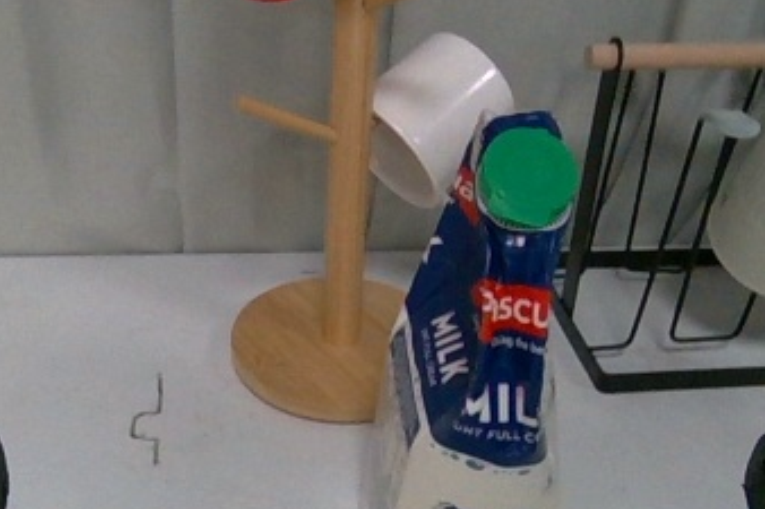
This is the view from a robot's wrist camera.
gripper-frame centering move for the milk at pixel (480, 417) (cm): 6 to the right, then 12 down
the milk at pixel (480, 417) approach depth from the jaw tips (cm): 15
